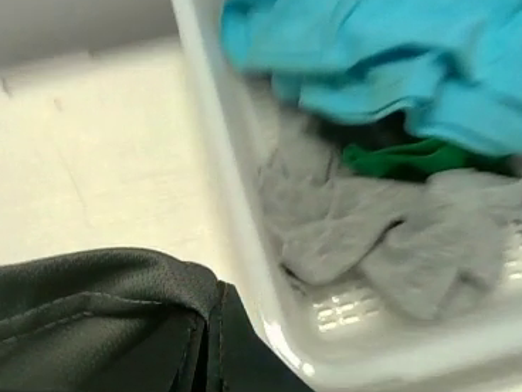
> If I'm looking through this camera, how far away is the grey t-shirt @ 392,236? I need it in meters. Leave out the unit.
0.349
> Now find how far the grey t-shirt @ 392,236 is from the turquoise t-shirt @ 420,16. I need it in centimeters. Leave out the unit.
13.4
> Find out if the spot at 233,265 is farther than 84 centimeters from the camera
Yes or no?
No.
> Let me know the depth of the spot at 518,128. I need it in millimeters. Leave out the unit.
346
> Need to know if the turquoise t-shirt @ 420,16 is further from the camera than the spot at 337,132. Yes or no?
No.
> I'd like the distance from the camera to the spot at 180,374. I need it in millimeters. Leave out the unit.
84
